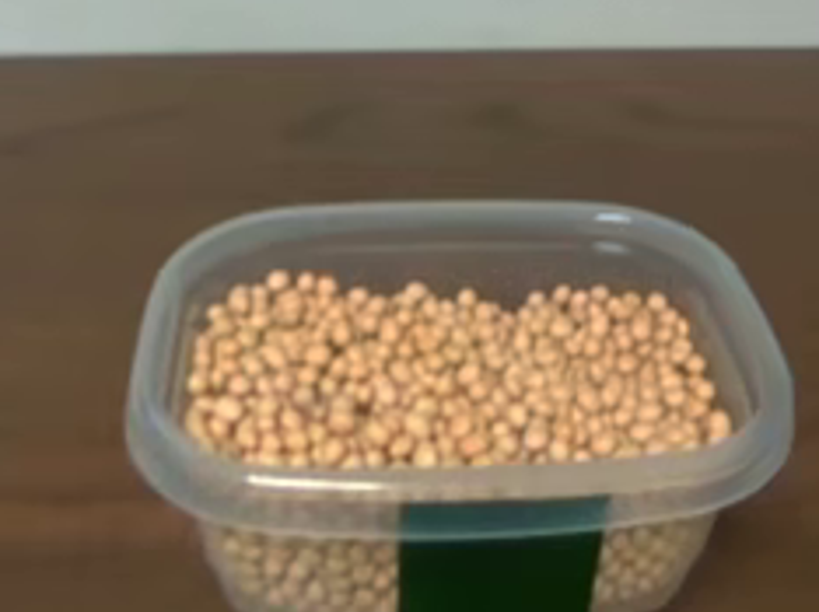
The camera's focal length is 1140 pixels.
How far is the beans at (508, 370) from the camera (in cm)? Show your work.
Actual size ≈ 13.9 cm
Edge pixels: (187, 370), (712, 370)
Size in the image = 712 - 187 = 525 px
Depth = focal length · actual size / size in the image = 1140 · 13.9 / 525 = 30.2 cm
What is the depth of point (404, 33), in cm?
60.4
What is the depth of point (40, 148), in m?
0.522
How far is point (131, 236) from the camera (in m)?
0.460
